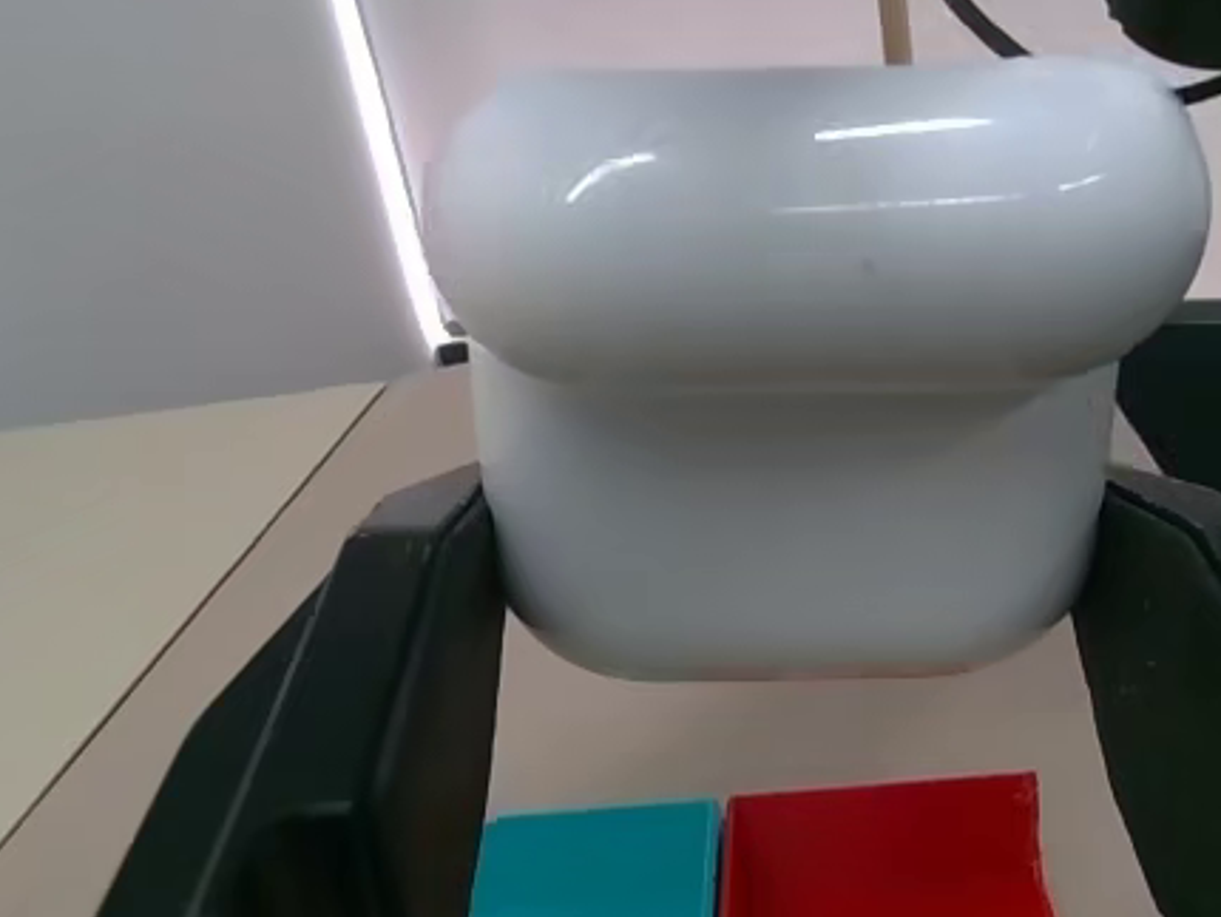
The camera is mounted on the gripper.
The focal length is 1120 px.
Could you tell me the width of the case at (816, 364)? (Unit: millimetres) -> 48 millimetres.
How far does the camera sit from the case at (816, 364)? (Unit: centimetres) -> 7.4 centimetres.
